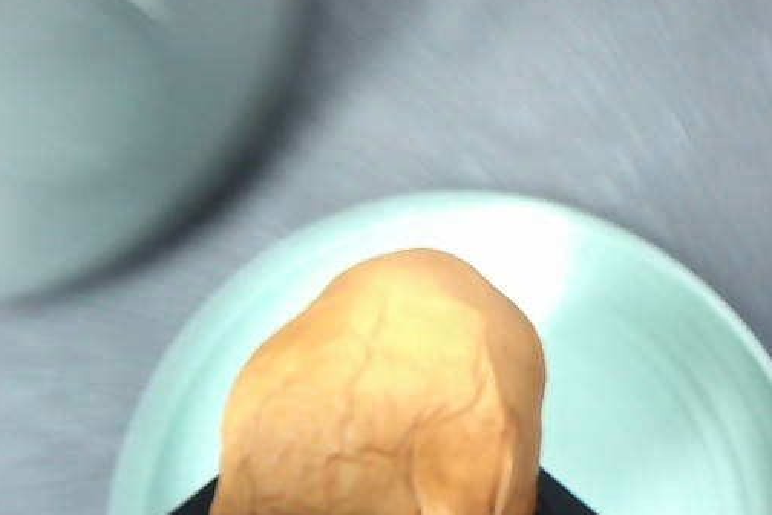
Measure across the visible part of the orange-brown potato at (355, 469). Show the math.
True size ≈ 4.4 cm
Opposite edges: (221, 469), (536, 469)
Apparent size = 536 - 221 = 315 px
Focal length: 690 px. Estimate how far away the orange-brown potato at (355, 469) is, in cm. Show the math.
Distance = focal length × true size / apparent size = 690 × 4.4 / 315 = 9.6 cm
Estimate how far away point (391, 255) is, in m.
0.11
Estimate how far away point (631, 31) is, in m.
0.26
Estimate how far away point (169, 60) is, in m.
0.20
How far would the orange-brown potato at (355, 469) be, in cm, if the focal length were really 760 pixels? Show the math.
Distance = focal length × true size / apparent size = 760 × 4.4 / 315 = 10.6 cm
